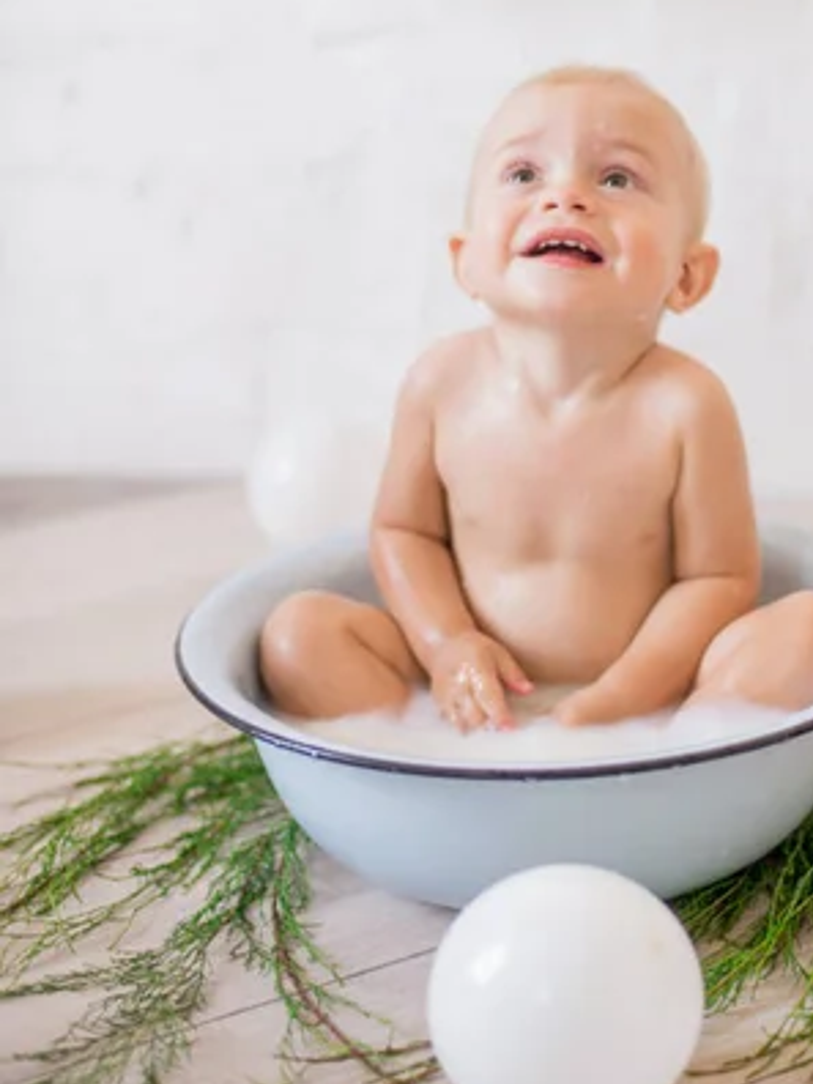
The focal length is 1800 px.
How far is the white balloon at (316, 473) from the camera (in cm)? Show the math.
Edges: (246, 480), (378, 480)
True size ≈ 11.1 cm
Size in pixels = 378 − 246 = 132 px
Distance = focal length × true size ÷ size in pixels = 1800 × 11.1 ÷ 132 = 151.4 cm
